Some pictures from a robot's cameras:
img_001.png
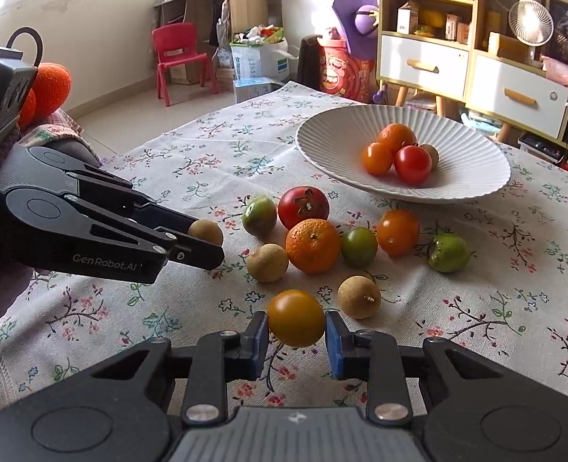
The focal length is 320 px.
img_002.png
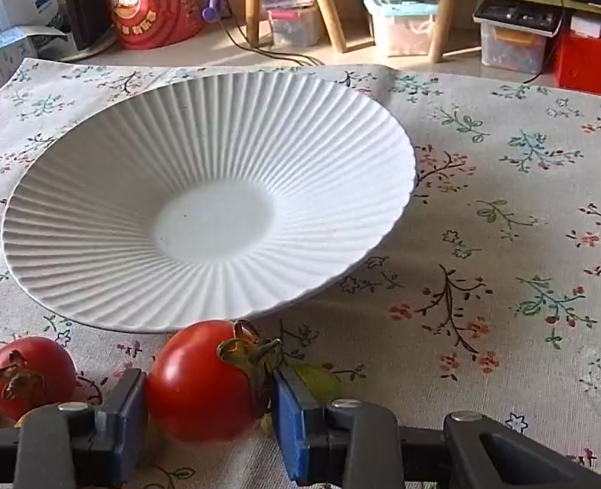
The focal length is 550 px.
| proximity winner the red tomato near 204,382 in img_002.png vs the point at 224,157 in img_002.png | The red tomato near 204,382 in img_002.png. |
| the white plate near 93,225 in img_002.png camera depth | 0.214 m. |
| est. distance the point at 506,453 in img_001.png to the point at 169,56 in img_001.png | 1.734 m. |
